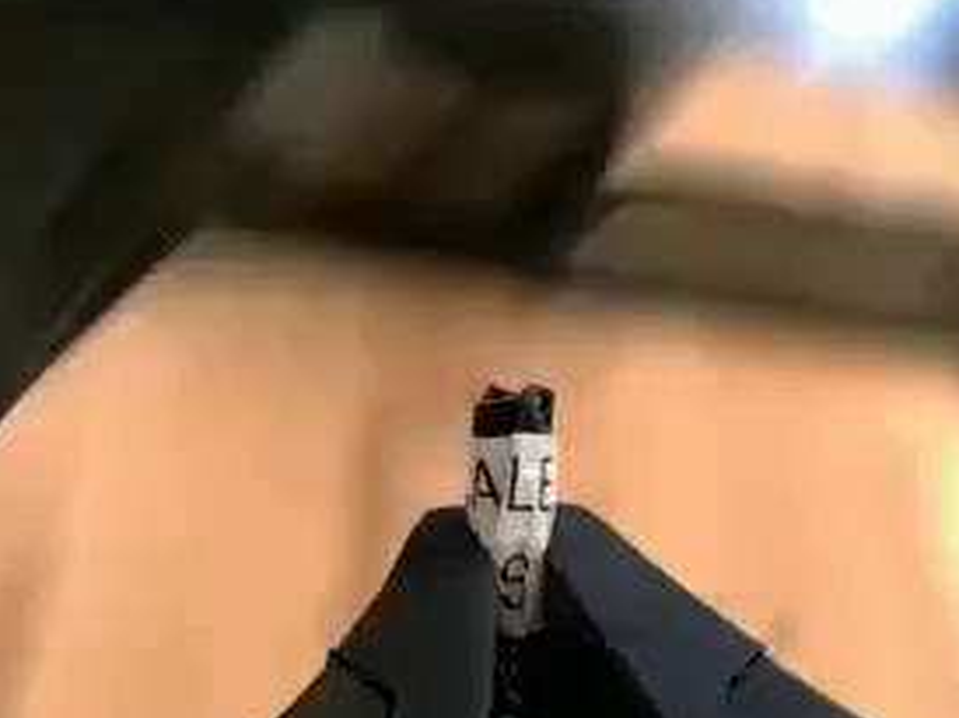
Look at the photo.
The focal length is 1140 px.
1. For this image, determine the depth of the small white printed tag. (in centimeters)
9.5 centimeters.
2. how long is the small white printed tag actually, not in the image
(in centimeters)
2.0 centimeters.
